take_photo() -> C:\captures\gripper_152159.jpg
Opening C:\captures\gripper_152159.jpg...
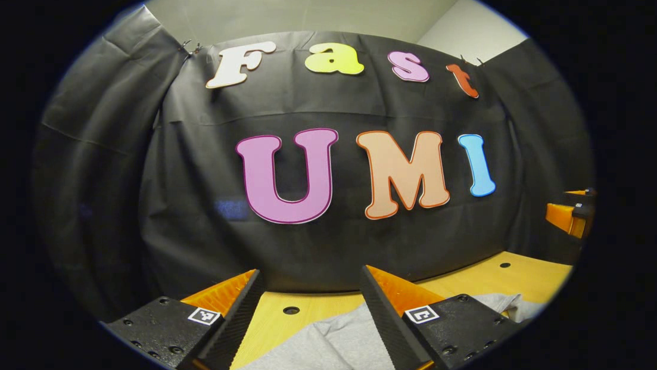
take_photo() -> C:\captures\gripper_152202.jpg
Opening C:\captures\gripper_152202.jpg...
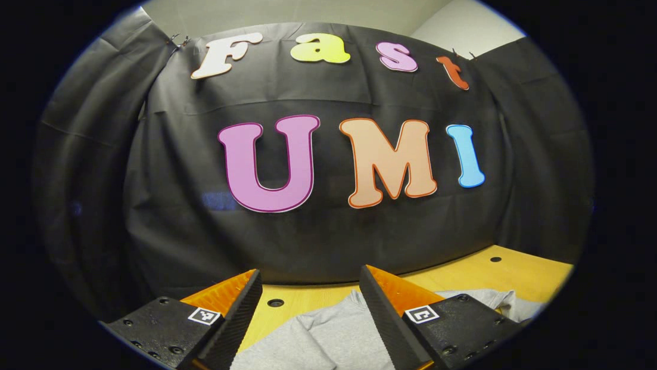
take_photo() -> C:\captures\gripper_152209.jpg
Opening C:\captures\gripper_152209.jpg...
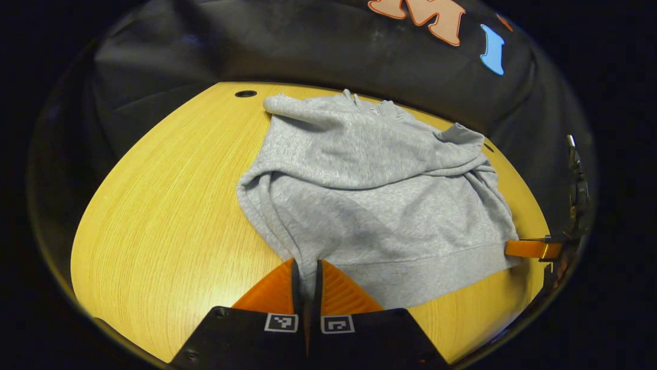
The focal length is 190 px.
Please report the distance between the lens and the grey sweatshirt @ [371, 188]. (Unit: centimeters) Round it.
Estimated at 21 cm.

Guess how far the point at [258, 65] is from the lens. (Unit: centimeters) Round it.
Approximately 39 cm.

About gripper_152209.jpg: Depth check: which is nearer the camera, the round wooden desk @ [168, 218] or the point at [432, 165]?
The round wooden desk @ [168, 218] is in front.

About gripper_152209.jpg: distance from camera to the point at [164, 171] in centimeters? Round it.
Depth: 17 cm.

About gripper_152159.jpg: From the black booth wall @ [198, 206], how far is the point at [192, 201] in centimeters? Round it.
Straight line: 3 cm.

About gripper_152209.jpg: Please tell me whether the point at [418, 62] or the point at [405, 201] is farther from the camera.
The point at [418, 62] sits farther back.

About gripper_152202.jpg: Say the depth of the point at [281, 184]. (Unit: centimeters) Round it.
Looks like 56 cm.

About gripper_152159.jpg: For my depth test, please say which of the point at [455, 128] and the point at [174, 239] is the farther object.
It's the point at [455, 128].

